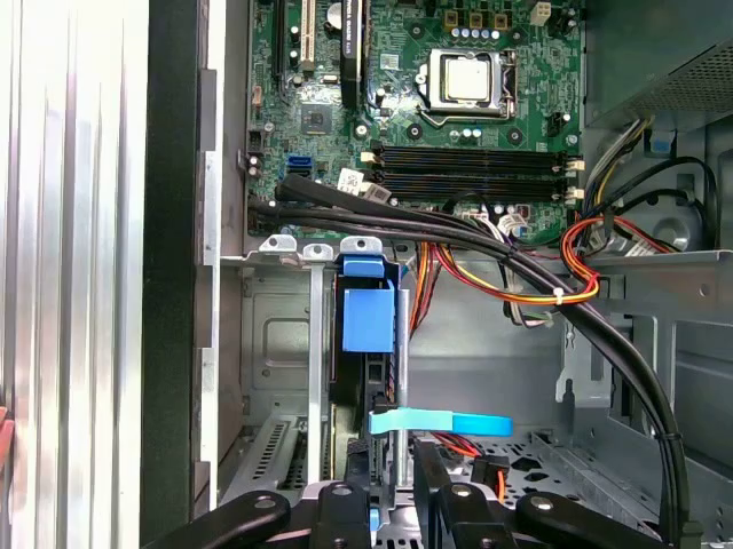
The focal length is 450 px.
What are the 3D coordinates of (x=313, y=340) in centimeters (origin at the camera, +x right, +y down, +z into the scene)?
(-2.3, 2.5, 19.0)

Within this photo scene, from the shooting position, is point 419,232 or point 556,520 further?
point 419,232

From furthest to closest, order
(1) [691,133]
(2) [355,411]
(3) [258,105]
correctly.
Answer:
1. (1) [691,133]
2. (3) [258,105]
3. (2) [355,411]

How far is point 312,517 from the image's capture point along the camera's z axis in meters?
0.11

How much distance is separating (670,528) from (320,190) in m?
0.24

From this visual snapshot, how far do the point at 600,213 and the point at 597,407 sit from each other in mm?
136

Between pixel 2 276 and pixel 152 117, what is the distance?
25.4 centimetres

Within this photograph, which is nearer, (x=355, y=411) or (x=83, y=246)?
(x=355, y=411)

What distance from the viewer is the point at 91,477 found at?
0.34m

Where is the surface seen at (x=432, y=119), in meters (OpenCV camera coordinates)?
(0.047, -0.116, 0.327)

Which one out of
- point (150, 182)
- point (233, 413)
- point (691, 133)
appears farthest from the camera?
point (691, 133)

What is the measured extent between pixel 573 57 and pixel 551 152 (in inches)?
3.03

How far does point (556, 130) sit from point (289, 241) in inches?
9.44

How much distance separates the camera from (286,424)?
1.039 feet

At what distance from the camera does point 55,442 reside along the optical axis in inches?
13.13

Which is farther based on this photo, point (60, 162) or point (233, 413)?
point (60, 162)

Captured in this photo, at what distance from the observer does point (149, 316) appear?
0.17 meters

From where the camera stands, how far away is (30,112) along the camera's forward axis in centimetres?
32.9

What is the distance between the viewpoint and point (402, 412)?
0.18 metres

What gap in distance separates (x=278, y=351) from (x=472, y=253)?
0.16m

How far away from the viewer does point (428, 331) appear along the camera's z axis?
34.6 centimetres

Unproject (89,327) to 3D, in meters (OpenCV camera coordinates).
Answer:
(-0.206, 0.035, 0.333)

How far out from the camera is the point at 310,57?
31.5 centimetres
